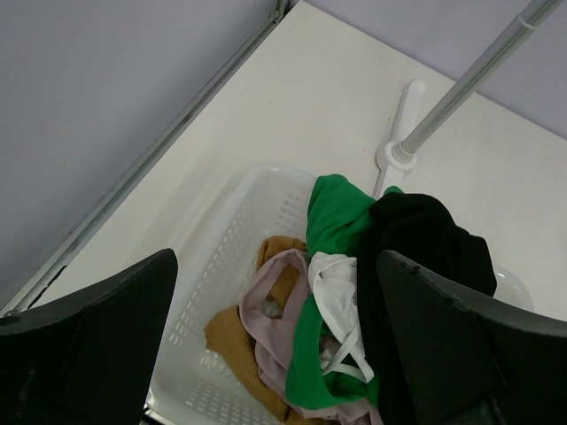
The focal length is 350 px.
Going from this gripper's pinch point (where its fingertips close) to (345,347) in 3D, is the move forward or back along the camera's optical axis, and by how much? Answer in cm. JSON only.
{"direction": "forward", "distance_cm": 15.3}

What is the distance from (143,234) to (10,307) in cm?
16.1

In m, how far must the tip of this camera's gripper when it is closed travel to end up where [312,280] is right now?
0.178

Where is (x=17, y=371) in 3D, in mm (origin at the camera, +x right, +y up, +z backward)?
(-47, -27, -60)

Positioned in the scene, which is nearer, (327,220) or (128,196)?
(327,220)

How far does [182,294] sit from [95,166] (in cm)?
22.1

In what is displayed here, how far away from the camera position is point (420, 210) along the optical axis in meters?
0.339

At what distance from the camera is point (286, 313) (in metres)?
0.386

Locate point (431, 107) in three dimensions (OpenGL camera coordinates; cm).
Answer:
(27.2, 20.1, -63.9)

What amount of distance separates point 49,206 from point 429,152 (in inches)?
22.05

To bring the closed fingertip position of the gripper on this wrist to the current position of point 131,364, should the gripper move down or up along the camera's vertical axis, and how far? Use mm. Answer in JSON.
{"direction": "down", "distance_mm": 26}

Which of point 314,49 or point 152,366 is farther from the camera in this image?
point 314,49

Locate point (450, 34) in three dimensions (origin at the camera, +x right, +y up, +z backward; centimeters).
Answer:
(30.3, 33.3, -62.5)

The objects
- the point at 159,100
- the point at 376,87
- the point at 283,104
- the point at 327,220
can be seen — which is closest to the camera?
the point at 327,220

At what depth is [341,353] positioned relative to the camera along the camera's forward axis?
302 millimetres

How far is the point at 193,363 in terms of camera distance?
366 millimetres

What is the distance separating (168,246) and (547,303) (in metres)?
0.546

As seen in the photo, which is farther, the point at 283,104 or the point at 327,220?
the point at 283,104

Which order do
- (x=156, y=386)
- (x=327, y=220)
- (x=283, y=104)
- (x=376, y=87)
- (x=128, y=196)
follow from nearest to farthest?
(x=156, y=386)
(x=327, y=220)
(x=128, y=196)
(x=283, y=104)
(x=376, y=87)

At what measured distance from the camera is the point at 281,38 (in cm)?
63.7

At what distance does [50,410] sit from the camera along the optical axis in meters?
0.072

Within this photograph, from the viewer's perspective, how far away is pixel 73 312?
0.081 m

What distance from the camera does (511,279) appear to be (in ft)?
1.260

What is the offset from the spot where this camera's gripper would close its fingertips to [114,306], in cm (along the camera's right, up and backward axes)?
(-4.5, -0.6, 5.5)

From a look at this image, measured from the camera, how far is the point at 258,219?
42.0cm

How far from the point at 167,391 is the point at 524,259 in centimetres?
53.6

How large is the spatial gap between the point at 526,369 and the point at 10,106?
0.367 meters
